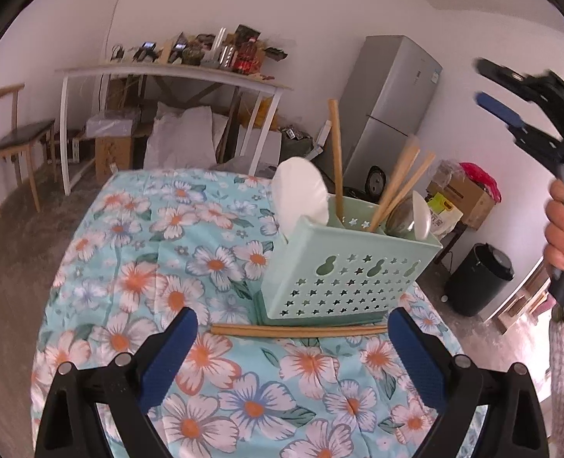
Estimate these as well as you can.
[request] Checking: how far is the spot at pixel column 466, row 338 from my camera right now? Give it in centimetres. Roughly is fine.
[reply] Approximately 103 centimetres
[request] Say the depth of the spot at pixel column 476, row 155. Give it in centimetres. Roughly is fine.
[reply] Approximately 138 centimetres
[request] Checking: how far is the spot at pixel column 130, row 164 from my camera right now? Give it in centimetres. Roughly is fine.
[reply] Approximately 115 centimetres
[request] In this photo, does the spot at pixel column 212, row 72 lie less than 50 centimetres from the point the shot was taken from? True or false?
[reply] False
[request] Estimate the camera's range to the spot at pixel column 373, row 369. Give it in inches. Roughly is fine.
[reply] Approximately 9 inches
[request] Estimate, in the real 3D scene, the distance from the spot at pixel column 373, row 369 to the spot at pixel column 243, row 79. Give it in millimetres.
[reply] Approximately 1102 millimetres
